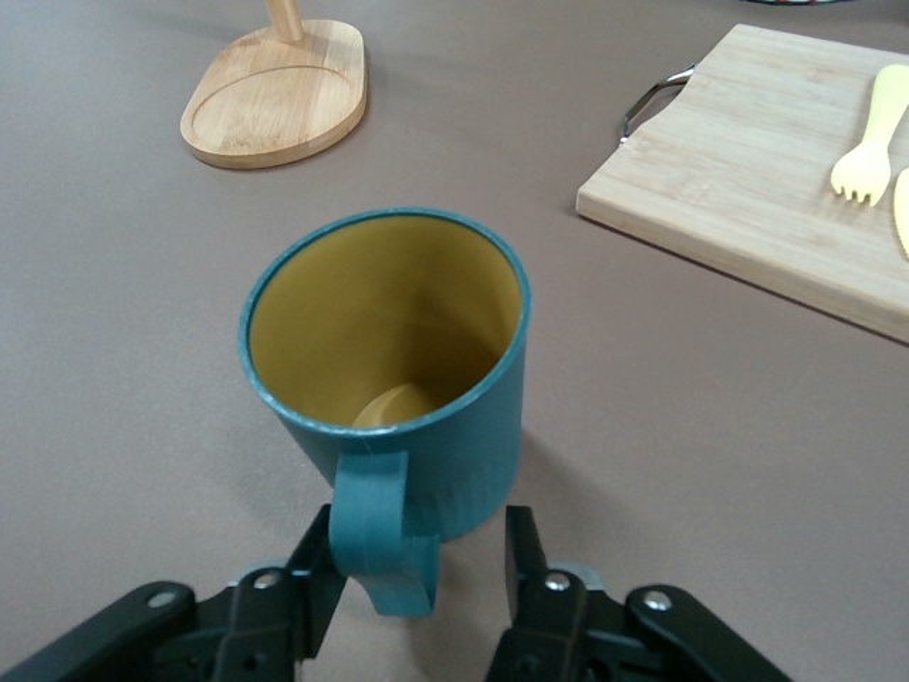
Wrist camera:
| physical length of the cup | 0.113 m |
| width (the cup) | 0.065 m |
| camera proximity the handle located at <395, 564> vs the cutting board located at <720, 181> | The handle |
